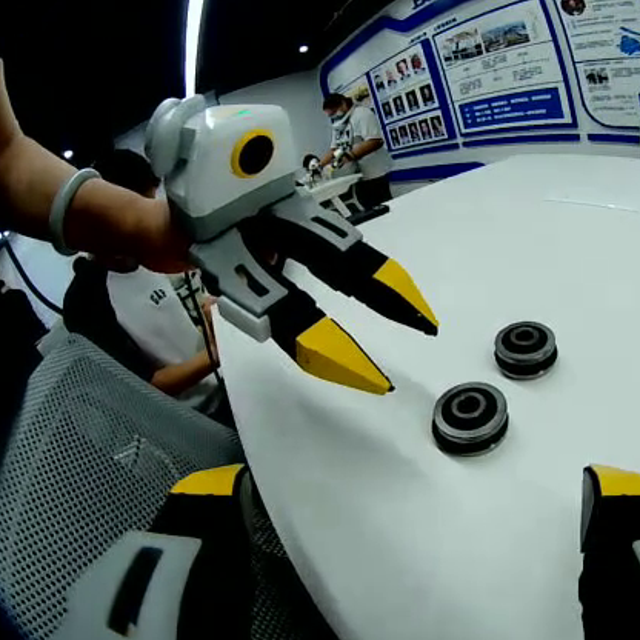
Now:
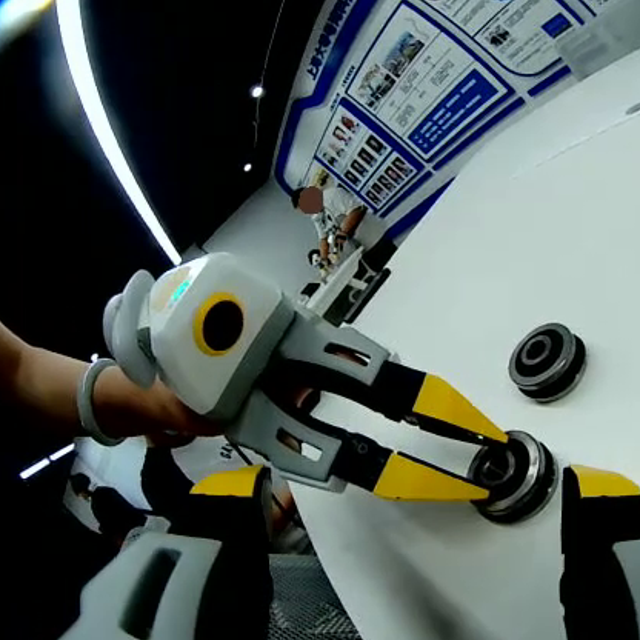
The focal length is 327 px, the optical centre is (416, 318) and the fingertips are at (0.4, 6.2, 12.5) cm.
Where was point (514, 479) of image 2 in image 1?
[478, 419]
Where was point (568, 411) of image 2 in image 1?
[527, 391]
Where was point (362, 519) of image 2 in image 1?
[288, 392]
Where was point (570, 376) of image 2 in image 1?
[539, 367]
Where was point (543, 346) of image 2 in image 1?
[531, 337]
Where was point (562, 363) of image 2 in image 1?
[539, 356]
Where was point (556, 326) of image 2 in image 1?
[545, 328]
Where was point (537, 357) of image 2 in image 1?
[523, 341]
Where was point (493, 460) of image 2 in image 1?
[467, 397]
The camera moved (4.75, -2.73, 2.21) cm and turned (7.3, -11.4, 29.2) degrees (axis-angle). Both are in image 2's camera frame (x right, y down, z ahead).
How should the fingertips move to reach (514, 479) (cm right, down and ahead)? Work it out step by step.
Match in image 1: (478, 419)
Lens distortion: significant, but it mostly cancels in the depth
Corrected for the turn = (478, 419) rotated by (-7.3, 11.4, -29.2) degrees = (610, 408)
Disparity in x = 610 - 514 = 96 px
Pixels from centre = 610 - 416 = 194 px
Depth = (focal length * move right - pixels from centre * move ahead) / disparity = (327 * 4.75 - 194 * 2.21) / 96 = (1553.25 - 428.74) / 96 = 1124.51 / 96 = 11.7 cm
Right of the camera ~ 4.0 cm
Down from the camera ~ 6.5 cm
Offset = (right, down, depth) - fingertips = (4.0, 6.5, 11.7) - (0.4, 6.2, 12.5) = (3.6, 0.3, -0.8) cm
Would the fingertips close on that exact spot? maybe
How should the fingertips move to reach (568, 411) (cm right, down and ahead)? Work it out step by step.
Match in image 1: (527, 391)
Lens distortion: too large to triangulate
Estimated depth ~ 14.5 cm
Right of the camera ~ 7.5 cm
Down from the camera ~ 4.6 cm
Offset = (right, down, depth) - fingertips = (7.5, 4.6, 14.5) - (0.4, 6.2, 12.5) = (7.1, -1.6, 2.0) cm
Would the fingertips close on that exact spot? no
